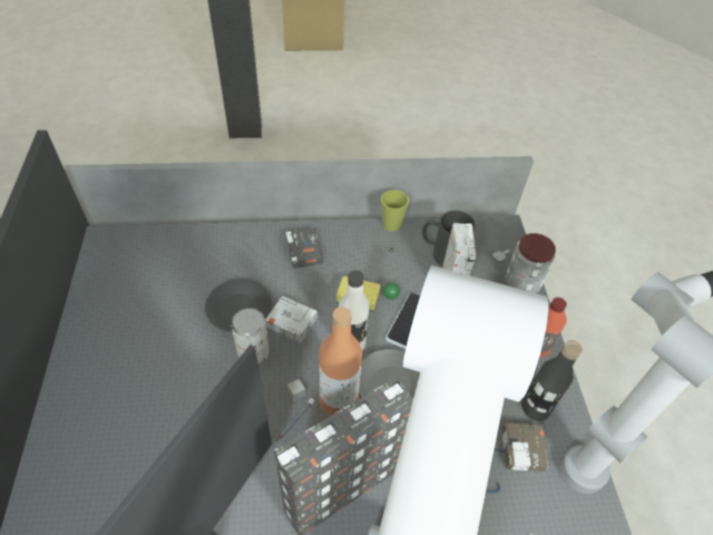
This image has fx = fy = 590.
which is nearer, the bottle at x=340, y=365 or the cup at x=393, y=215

The bottle.

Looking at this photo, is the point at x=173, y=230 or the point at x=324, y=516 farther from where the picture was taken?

The point at x=173, y=230.

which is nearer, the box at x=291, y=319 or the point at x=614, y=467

The box at x=291, y=319.

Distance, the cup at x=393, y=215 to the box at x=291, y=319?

0.37 m.

